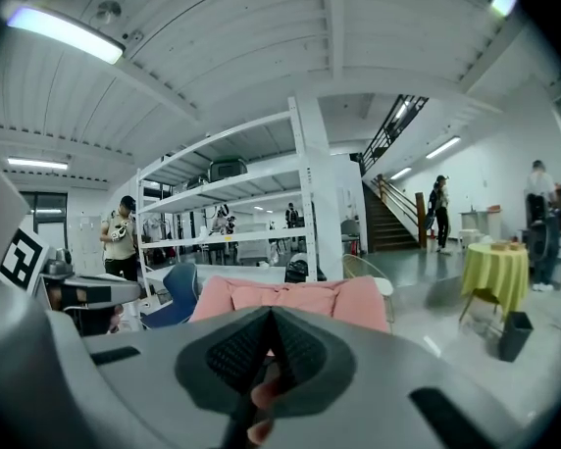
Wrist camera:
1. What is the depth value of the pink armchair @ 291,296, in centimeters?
46 cm
